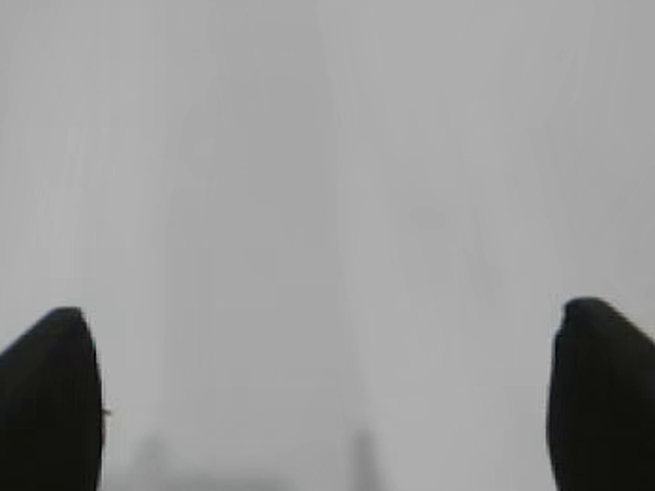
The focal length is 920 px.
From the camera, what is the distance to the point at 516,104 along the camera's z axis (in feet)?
1.206

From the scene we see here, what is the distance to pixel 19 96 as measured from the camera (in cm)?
36.2

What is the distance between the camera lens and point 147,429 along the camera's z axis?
0.293 metres

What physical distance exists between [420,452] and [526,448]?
1.31 inches

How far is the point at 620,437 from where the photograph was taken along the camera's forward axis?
0.097 m

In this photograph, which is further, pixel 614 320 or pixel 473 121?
pixel 473 121

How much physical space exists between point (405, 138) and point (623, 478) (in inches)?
10.55

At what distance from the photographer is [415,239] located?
13.09 inches

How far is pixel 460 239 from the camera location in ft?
1.093

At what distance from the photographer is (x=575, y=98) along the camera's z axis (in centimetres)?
37.0

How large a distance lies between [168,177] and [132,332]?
0.209 feet

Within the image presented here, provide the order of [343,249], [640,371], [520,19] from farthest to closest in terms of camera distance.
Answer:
[520,19]
[343,249]
[640,371]

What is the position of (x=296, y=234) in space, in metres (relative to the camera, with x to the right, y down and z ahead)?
(-0.011, -0.004, 0.332)

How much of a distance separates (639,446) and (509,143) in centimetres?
27.4

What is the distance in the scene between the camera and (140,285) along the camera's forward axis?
0.320 meters

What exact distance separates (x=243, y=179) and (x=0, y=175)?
3.49 inches

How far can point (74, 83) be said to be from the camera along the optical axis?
366 mm

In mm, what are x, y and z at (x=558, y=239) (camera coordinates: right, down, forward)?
(84, -2, 334)

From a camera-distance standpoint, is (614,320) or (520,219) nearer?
(614,320)

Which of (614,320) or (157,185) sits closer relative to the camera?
(614,320)

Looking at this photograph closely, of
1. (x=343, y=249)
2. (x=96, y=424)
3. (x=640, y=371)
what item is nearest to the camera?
(x=640, y=371)

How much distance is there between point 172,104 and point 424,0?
12.1 cm

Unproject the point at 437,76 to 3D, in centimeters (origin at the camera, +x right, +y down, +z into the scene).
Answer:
(4.5, -7.0, 37.4)
